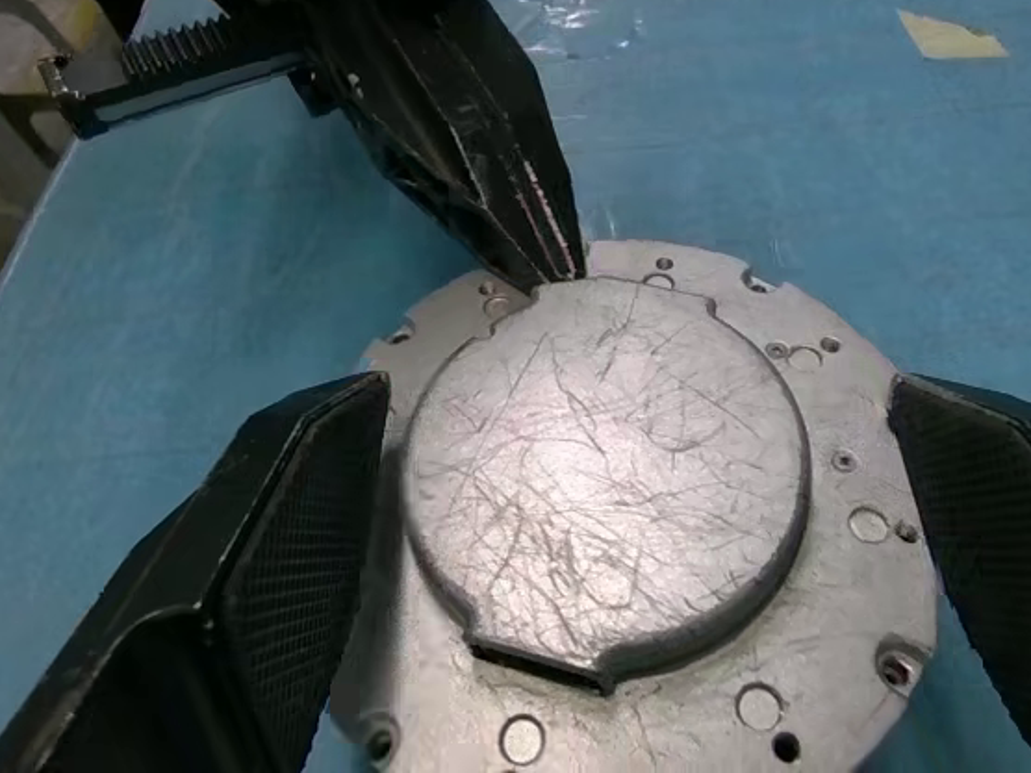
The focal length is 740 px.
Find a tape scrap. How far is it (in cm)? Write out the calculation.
Pixel: (952, 36)
Opposite edges: (906, 31), (1002, 57)
Apparent span = √((1002 − 906)² + (57 − 31)²) = 99 px
Physical span ≈ 3.0 cm
Distance = focal length × physical span ÷ apparent span = 740 × 3.0 ÷ 99 = 22.4 cm
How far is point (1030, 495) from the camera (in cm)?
7.1
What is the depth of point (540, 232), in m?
0.118
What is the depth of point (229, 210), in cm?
20.8
